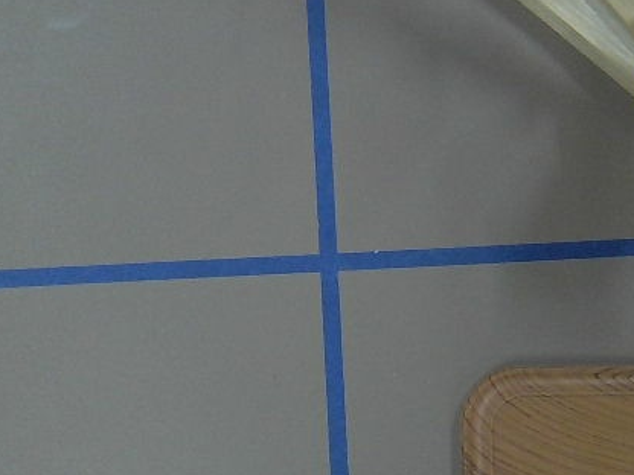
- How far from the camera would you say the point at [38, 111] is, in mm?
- approximately 418mm
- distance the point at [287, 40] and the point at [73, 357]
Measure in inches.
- approximately 8.6in
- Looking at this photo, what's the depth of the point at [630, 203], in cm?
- approximately 40.1cm
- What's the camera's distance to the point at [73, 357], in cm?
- approximately 40.2cm
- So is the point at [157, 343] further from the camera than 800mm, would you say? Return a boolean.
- false
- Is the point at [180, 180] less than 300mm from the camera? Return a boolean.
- false
